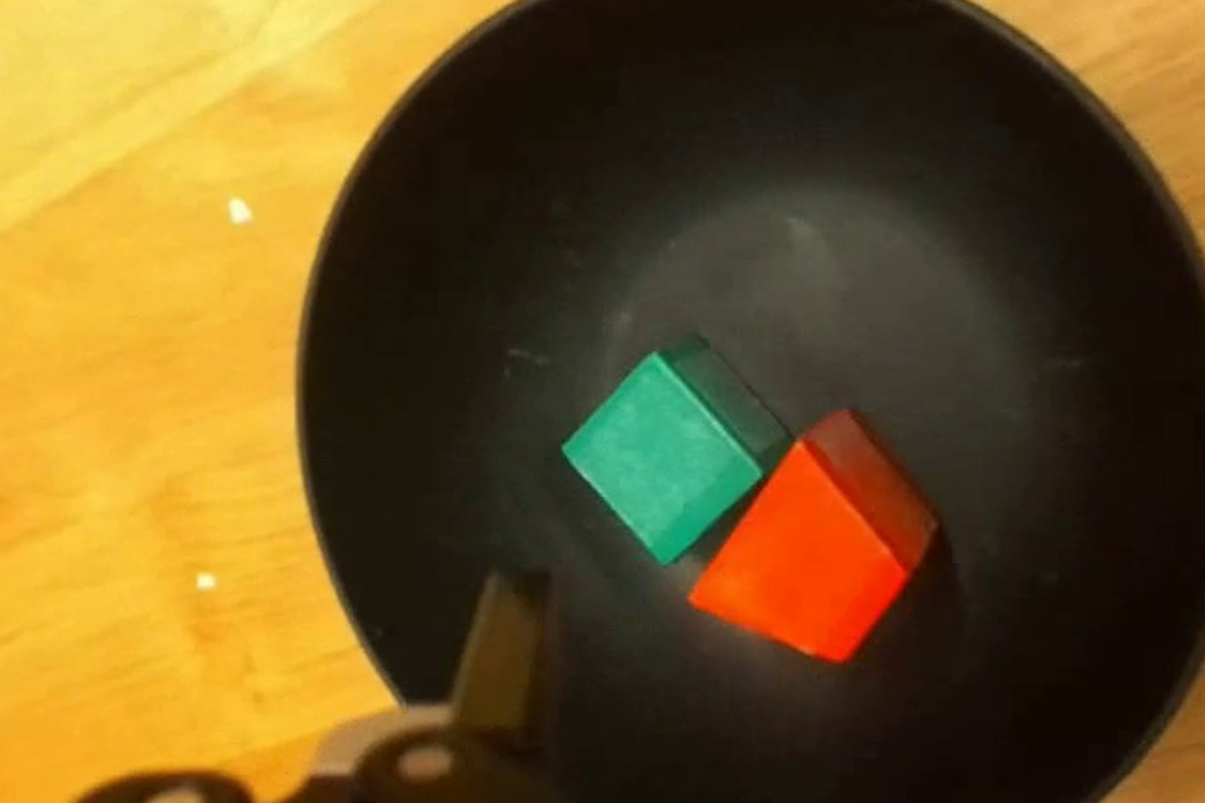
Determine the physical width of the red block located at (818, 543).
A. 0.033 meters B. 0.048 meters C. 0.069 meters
A
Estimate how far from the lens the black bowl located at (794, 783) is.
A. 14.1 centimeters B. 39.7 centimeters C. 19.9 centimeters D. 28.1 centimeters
D
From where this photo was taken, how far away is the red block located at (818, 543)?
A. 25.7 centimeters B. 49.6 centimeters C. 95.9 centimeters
A
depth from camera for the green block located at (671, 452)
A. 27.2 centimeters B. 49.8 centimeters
A
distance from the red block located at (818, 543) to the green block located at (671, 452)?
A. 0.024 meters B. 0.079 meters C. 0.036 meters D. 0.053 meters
C
